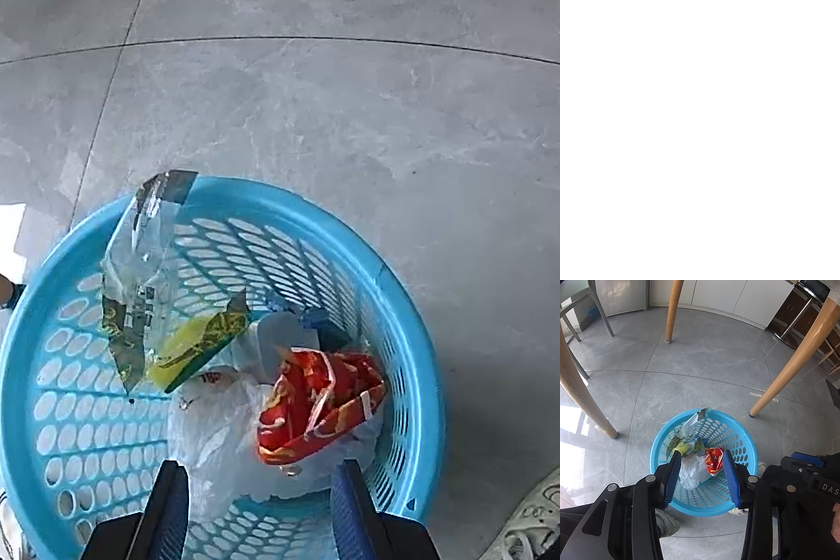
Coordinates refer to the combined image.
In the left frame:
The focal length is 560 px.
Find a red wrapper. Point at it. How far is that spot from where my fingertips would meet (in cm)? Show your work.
Where the fingertips would meet: at (261, 495), depth ≈ 12.9 cm
Red wrapper: at (320, 399), depth ≈ 37.5 cm
Ahead = object depth − fingertip depth = 37.5 − 12.9 = 24.6 cm
Right of the fingertips ≈ 4.2 cm
Down from the fingertips ≈ 0.3 cm
Total distance = √(ahead² + right² + down²) = √(24.6² + 4.2² + 0.3²) = 25.0 cm
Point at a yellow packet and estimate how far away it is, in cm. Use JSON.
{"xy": [192, 345], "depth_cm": 43.1}
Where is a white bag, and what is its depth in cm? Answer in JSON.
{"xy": [219, 435], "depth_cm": 41.7}
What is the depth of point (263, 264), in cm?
40.1
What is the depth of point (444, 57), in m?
0.534
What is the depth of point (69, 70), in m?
0.674
